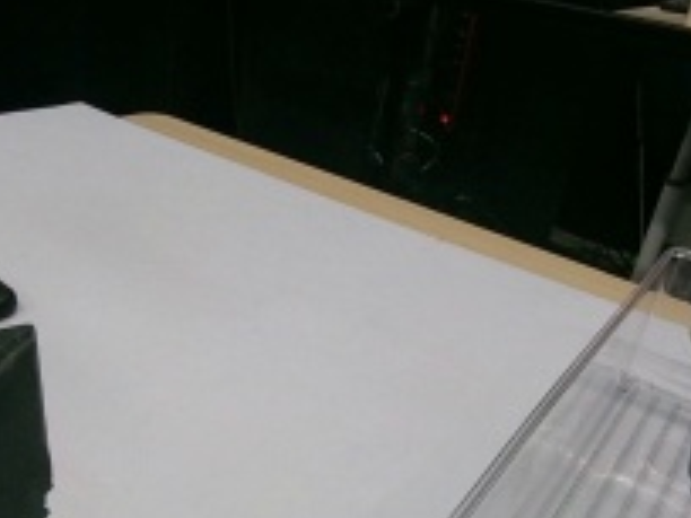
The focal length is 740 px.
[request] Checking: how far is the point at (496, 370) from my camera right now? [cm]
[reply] 37.6 cm
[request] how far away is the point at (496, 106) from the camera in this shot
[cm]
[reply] 204.3 cm
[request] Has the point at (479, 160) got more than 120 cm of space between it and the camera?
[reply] Yep
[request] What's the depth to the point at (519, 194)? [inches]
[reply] 77.2 in
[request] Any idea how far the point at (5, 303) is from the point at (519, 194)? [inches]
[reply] 68.2 in
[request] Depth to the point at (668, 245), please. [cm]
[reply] 170.2 cm
